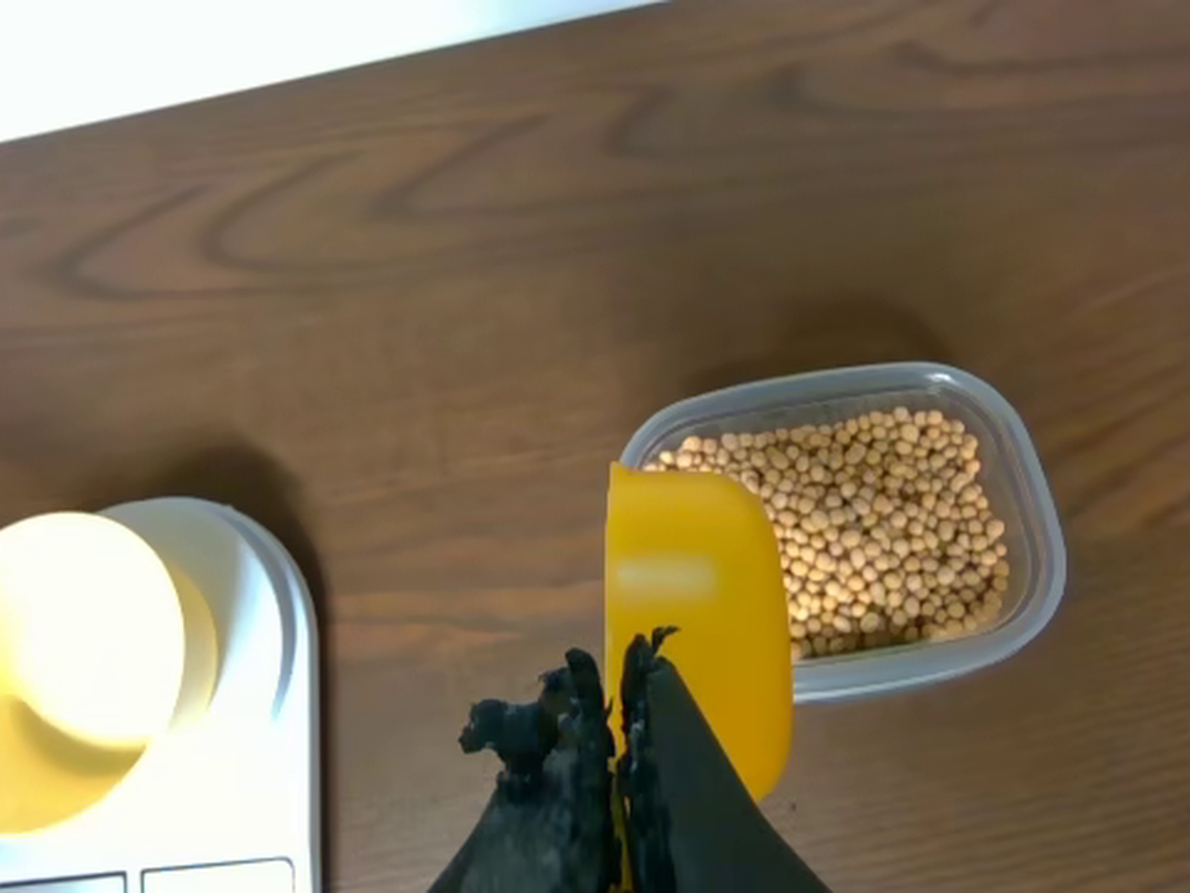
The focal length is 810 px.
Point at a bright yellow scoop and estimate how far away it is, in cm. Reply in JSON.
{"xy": [697, 608], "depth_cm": 12.0}
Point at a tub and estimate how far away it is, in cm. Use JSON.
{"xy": [1037, 559], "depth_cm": 29.1}
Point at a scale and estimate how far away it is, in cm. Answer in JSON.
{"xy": [254, 723], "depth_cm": 33.7}
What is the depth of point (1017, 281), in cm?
39.9
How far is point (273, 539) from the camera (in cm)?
38.1
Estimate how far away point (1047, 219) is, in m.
0.41
